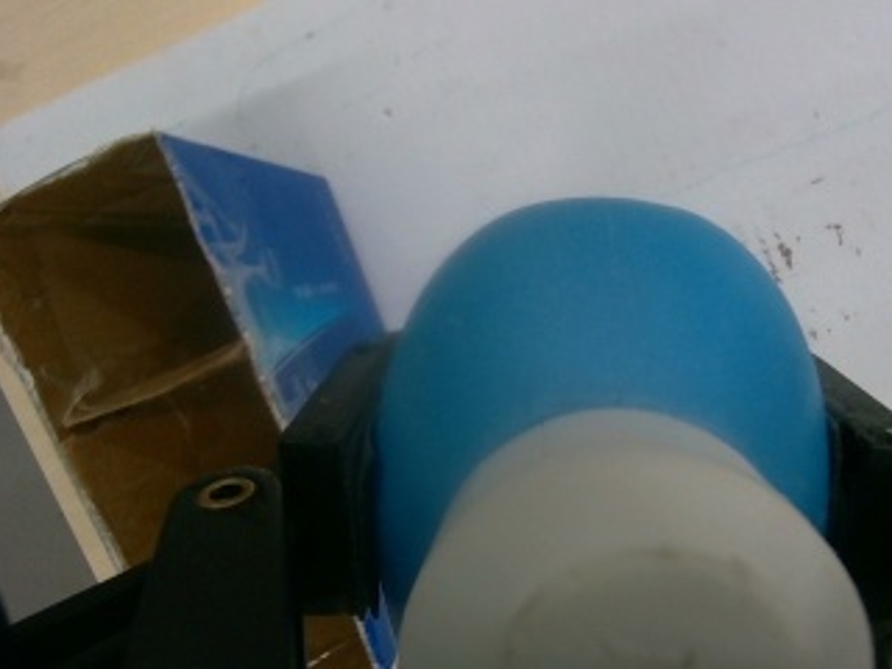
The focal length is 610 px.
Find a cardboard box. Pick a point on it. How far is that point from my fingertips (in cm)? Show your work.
Where the fingertips would meet: at (562, 375), depth ~ 11.4 cm
Cardboard box: at (171, 274), depth ~ 36.4 cm
Ahead = object depth - fingertip depth = 36.4 - 11.4 = 25.0 cm
Right of the fingertips ~ -21.5 cm
Down from the fingertips ~ -4.4 cm
Straight-line distance = sqrt(ahead**2 + right**2 + down**2) = sqrt(25.0**2 + (-21.5)**2 + (-4.4)**2) = 33.3 cm
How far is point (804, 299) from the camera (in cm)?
38.3
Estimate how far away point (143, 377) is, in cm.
30.1
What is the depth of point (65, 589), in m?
1.21
